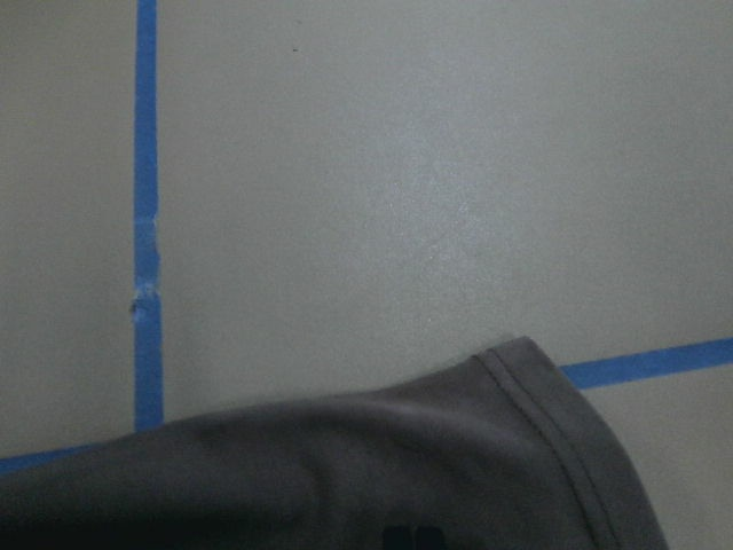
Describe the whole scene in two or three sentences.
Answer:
A dark grey piece of fabric with a stitched hem, possibly part of a garment, lies across the bottom of the view. It rests on a plain, pale greyish surface marked with strips of blue tape, one running up the left side and others reaching out from either side of the fabric. The lighting is dim, with a soft sheen near the middle of the surface.
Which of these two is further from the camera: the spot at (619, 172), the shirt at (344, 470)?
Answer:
The spot at (619, 172)
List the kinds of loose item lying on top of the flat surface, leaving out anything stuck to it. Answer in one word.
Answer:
Fabric
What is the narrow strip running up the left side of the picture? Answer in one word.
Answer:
Tape
